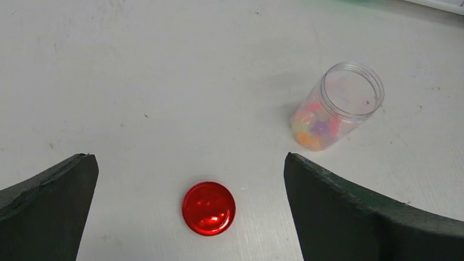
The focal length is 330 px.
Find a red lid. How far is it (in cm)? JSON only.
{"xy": [207, 202], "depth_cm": 39.6}
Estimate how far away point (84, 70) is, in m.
0.476
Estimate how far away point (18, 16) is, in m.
0.516
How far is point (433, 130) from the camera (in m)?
0.429
